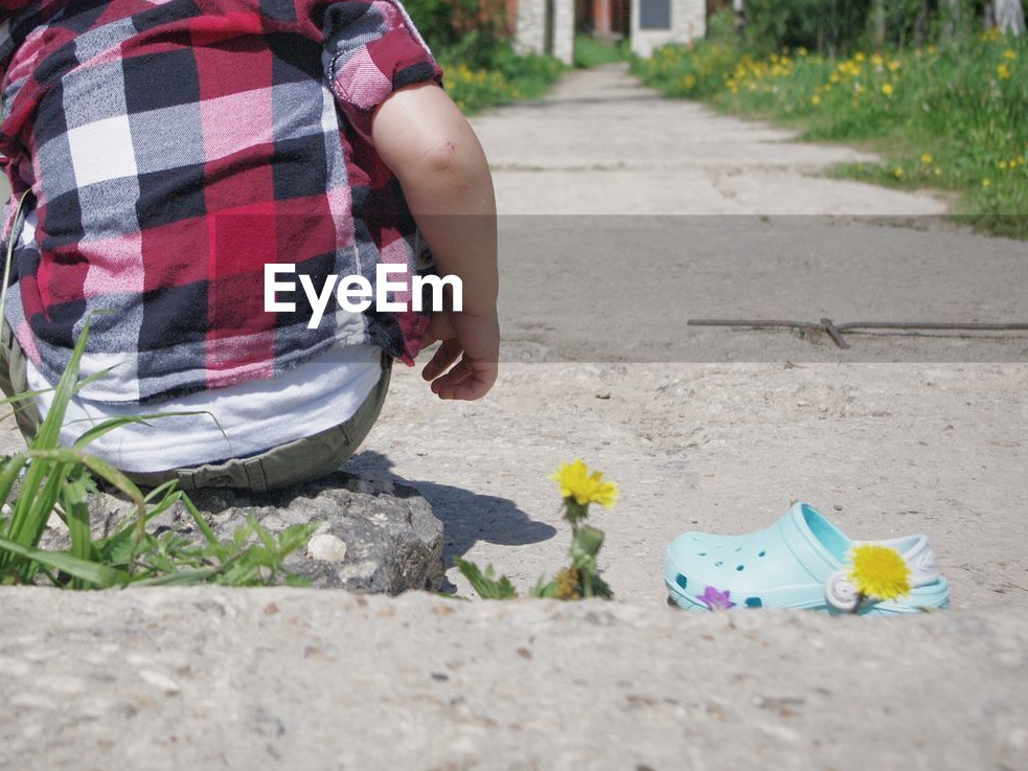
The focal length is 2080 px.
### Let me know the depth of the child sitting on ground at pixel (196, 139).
1.29 m

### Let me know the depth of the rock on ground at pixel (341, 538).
1.34 m

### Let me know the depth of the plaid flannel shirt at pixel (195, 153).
1.29 m

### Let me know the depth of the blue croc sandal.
1.34 m

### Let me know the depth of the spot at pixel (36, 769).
1.04 m

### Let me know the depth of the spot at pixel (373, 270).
1.36 m

